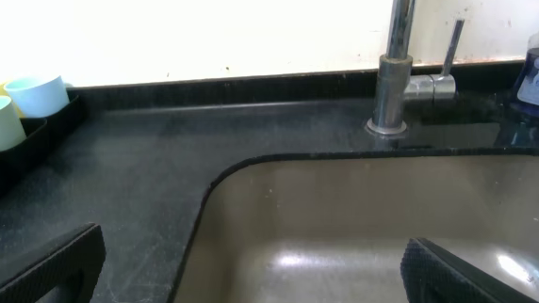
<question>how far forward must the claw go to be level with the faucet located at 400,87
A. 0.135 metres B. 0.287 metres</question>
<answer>B</answer>
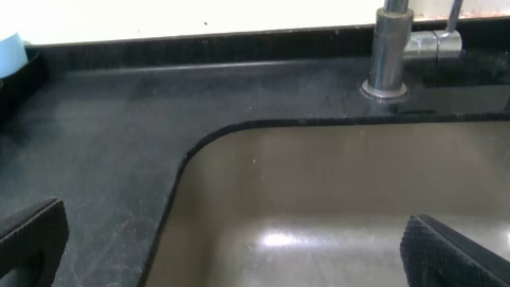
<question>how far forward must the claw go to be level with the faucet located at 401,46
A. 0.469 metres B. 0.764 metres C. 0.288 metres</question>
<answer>C</answer>
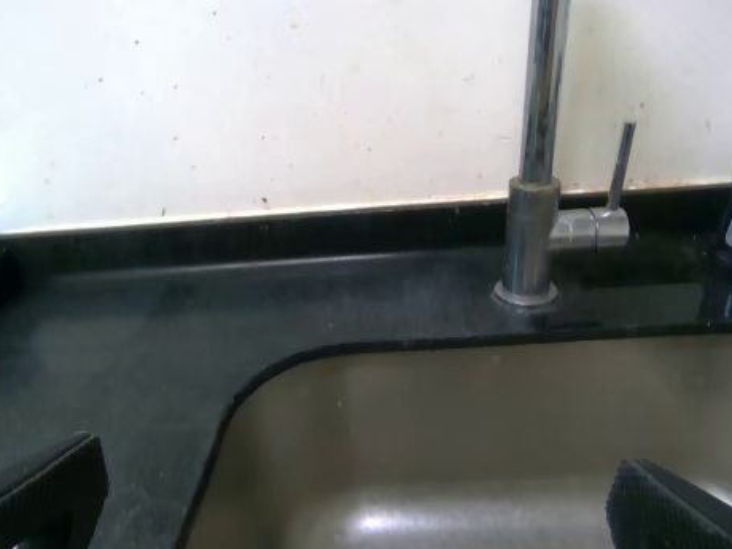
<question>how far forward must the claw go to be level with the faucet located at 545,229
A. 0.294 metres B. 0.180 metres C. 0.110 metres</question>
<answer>A</answer>
